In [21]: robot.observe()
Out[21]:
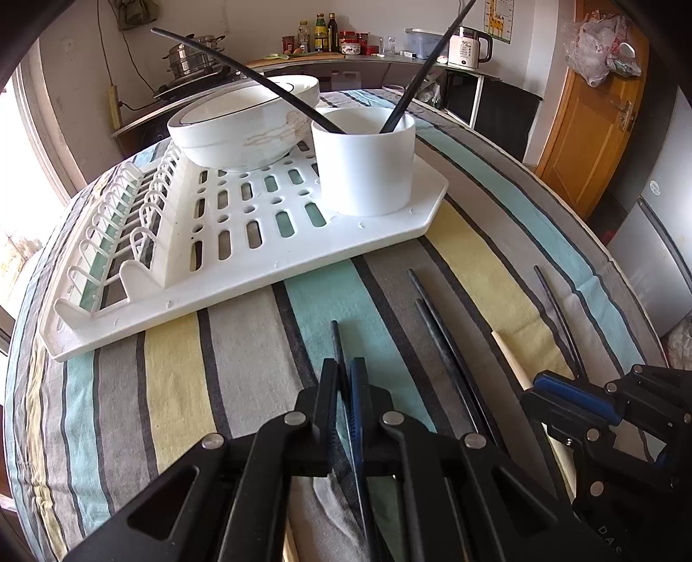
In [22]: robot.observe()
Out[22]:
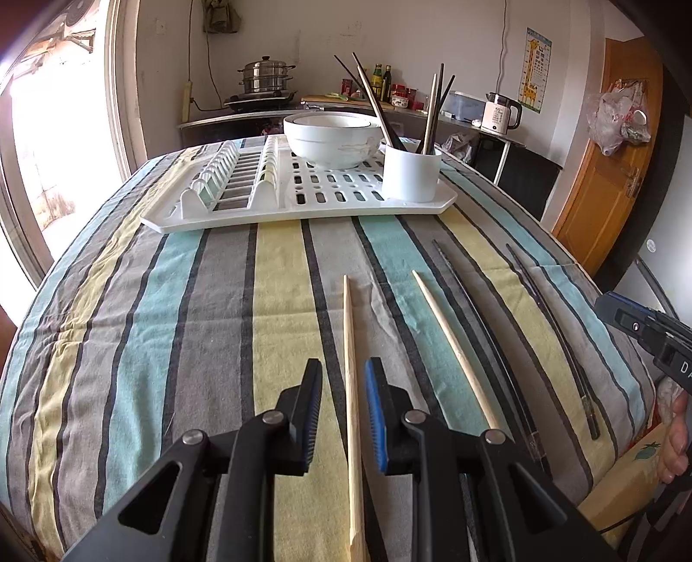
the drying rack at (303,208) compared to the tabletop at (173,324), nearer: the tabletop
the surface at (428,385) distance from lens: 15 centimetres
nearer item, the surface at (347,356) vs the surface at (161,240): the surface at (347,356)
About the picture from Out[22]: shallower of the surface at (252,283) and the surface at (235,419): the surface at (235,419)
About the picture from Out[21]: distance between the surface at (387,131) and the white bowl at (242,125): 11 centimetres
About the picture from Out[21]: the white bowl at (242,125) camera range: 16 centimetres
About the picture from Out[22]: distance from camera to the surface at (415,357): 16 centimetres
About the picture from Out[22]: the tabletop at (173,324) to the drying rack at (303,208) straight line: 17 centimetres
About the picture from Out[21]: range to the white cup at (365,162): 14 centimetres
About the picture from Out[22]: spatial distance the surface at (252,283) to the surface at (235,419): 11 centimetres
